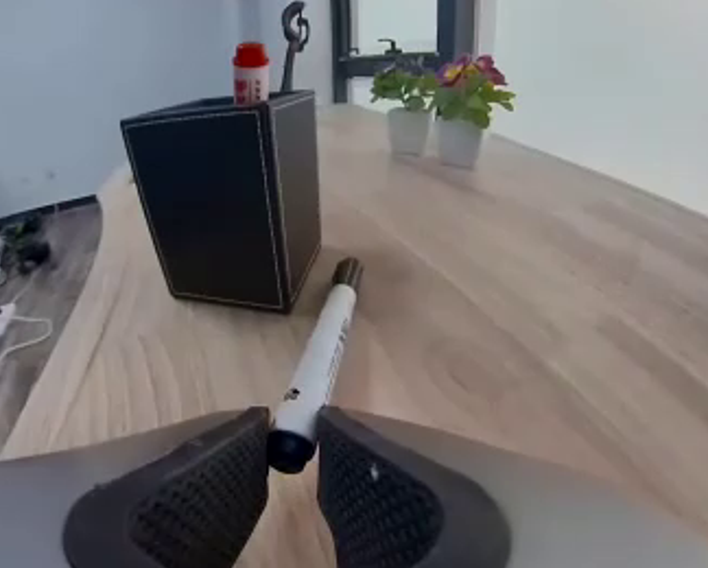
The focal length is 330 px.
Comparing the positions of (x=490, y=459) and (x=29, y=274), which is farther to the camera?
(x=29, y=274)

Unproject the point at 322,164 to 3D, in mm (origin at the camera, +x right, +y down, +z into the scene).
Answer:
(-42, -171, 453)

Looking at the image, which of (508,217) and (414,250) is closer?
(414,250)

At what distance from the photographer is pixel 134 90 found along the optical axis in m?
1.954

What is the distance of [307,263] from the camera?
8.35 inches

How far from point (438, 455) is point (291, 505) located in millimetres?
64

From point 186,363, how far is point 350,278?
10.5cm

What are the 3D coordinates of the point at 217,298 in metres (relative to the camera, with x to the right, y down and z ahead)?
(-0.082, 0.010, 0.189)

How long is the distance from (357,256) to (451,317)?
0.086 metres

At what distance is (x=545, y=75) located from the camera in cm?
80.8

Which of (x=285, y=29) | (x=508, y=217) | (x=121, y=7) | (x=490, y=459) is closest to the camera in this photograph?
(x=490, y=459)

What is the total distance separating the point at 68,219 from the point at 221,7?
6.993 ft

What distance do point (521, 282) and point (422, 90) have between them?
13.45 inches

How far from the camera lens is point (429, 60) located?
1071 millimetres

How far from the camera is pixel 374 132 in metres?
0.666

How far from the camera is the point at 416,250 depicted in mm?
257

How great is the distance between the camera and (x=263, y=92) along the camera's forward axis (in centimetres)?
12.7

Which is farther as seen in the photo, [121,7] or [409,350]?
[121,7]

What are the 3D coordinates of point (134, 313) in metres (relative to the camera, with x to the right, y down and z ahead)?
(-0.139, 0.022, 0.183)

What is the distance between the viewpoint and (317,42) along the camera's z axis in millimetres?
1516

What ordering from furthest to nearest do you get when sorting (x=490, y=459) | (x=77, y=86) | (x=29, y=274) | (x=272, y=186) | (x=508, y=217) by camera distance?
(x=77, y=86) > (x=29, y=274) > (x=508, y=217) > (x=272, y=186) > (x=490, y=459)

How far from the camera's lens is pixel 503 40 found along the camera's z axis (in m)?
0.872

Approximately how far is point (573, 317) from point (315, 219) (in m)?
0.181
